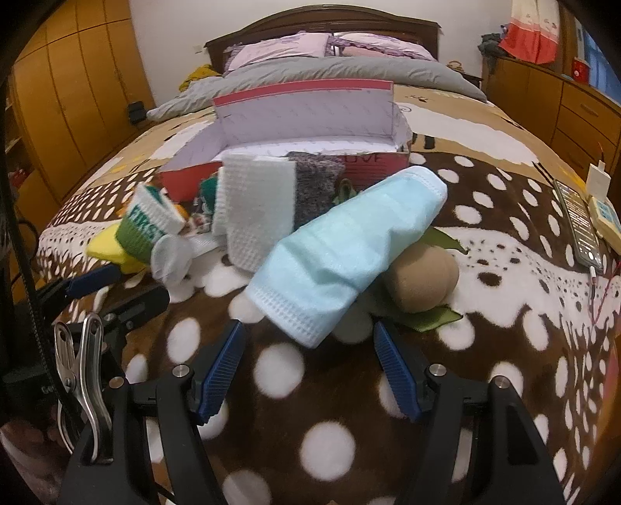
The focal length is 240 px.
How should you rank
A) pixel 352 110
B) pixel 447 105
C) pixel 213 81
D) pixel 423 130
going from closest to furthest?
pixel 352 110, pixel 423 130, pixel 447 105, pixel 213 81

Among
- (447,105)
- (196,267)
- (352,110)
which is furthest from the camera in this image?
(447,105)

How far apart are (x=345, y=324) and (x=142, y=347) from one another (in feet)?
0.46

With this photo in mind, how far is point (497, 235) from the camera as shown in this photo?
0.16 m

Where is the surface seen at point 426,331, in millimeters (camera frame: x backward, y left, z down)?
(-120, -65, 40)

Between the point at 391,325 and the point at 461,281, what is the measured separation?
7.4 cm

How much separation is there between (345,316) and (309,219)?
6.8cm

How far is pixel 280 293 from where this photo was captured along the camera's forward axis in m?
0.11

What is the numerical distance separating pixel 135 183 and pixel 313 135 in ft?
1.14

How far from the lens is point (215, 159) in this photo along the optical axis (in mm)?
331

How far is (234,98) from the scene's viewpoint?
29.1cm

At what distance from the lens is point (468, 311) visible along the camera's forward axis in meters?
0.12

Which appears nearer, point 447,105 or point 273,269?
point 273,269

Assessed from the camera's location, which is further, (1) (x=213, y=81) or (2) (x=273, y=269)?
(1) (x=213, y=81)

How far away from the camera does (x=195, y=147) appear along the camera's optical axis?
291 mm

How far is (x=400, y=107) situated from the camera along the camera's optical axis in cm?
42.7

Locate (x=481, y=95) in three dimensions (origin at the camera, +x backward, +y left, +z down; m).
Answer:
(-0.634, -0.726, -0.703)

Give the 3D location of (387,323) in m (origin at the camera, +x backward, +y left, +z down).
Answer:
(-0.107, -0.036, 0.030)

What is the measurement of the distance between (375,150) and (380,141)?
0.111 feet

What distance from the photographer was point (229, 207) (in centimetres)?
14.5

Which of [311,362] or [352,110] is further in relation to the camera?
[352,110]

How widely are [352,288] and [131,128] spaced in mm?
2822

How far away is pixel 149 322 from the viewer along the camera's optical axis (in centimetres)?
14.1
